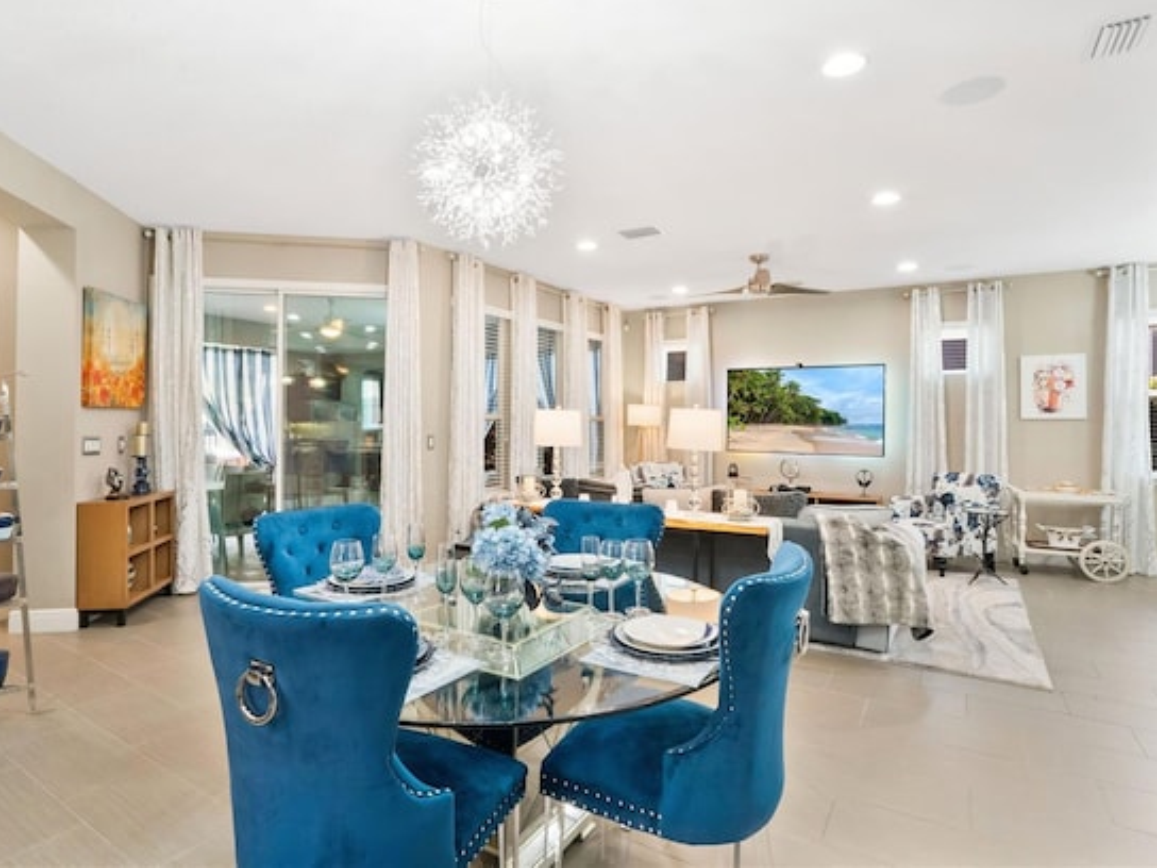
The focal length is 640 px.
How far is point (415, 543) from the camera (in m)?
2.367
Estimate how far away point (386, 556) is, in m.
2.373
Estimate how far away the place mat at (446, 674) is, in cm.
164.2
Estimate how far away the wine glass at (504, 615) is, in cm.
180.2
